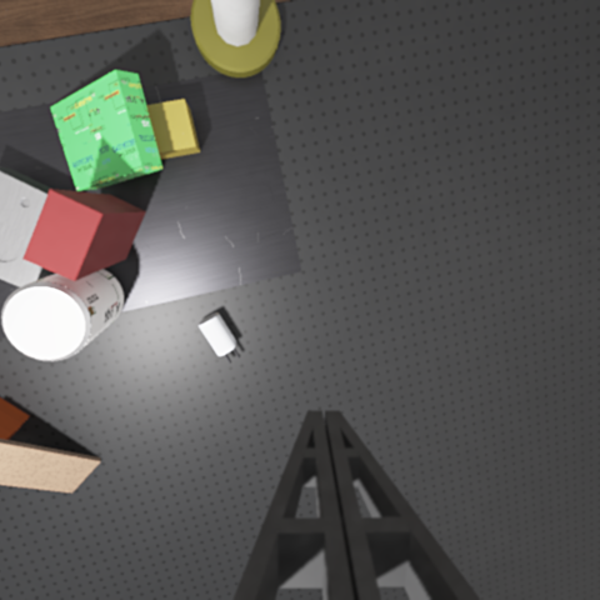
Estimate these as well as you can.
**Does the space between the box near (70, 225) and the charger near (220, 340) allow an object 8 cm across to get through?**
Yes.

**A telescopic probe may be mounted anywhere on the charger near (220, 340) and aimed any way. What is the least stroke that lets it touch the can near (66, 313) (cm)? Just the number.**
9

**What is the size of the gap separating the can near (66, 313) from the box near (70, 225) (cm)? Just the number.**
2

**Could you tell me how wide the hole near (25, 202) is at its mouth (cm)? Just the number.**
1

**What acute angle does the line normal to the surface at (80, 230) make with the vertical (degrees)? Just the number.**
0

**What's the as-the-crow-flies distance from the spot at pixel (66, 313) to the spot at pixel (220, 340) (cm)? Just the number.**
16

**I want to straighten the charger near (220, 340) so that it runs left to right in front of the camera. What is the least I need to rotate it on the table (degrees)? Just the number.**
61

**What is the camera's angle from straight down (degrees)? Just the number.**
15

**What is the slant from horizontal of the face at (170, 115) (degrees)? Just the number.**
0

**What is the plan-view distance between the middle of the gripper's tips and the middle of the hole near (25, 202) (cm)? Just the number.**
24

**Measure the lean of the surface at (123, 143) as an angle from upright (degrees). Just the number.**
51

